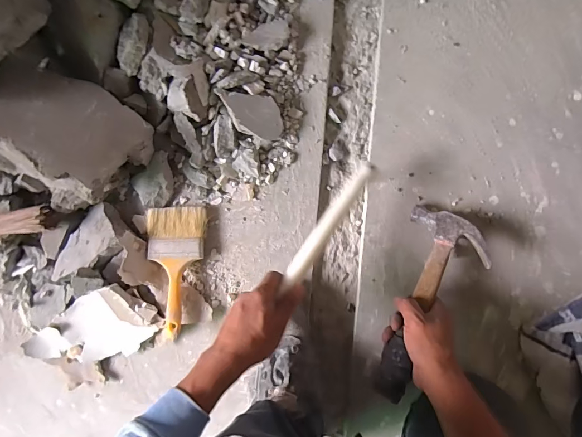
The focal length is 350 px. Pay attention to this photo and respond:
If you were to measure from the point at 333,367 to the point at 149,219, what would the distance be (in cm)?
40.6

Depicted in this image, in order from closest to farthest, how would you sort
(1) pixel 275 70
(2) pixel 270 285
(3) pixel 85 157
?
1. (2) pixel 270 285
2. (3) pixel 85 157
3. (1) pixel 275 70

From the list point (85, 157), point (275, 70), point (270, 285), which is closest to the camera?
point (270, 285)

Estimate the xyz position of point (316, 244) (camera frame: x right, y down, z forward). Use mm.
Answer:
(36, 36, 481)

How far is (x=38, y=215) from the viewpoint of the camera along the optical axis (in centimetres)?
55.4

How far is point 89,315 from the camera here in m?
0.599

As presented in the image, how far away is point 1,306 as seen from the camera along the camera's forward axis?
2.159 feet

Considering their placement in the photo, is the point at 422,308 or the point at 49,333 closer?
the point at 422,308

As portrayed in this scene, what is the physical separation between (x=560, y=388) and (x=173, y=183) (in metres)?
0.667

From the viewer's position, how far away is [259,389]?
1.675 feet

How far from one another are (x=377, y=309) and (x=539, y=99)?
0.409 metres

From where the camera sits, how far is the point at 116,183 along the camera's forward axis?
0.587m

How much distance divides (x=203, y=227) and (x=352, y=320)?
299 mm

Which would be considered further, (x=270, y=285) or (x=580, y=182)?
(x=580, y=182)

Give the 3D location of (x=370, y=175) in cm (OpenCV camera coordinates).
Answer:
(11.3, -6.1, 49.0)

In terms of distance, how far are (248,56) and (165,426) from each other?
1.704 ft

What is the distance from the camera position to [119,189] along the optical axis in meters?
0.621

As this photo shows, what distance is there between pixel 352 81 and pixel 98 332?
0.625 metres

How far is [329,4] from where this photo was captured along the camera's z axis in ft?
1.896

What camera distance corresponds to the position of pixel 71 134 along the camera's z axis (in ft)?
1.689

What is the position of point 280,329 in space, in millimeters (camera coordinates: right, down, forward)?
(-13, 139, 435)

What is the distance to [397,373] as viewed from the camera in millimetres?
452

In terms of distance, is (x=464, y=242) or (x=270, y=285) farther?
(x=464, y=242)
